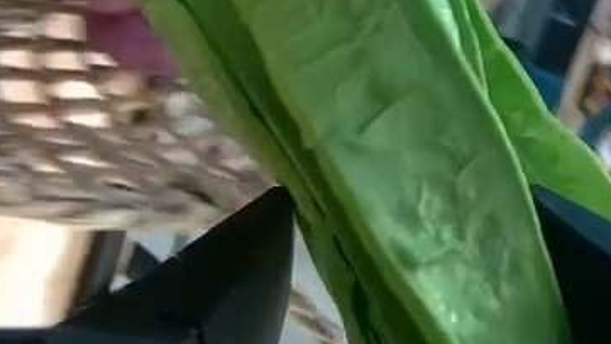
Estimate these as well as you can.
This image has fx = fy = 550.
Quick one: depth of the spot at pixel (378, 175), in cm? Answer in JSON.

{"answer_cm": 7.9}

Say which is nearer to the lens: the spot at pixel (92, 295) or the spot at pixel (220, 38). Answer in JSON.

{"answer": "spot at pixel (220, 38)"}

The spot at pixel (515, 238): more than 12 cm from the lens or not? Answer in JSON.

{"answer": false}

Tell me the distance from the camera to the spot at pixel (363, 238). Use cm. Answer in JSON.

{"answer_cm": 7.9}

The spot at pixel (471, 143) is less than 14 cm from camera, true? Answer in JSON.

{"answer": true}

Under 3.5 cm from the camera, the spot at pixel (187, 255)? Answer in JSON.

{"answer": false}

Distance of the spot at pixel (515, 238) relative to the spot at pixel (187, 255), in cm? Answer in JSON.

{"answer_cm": 4.6}

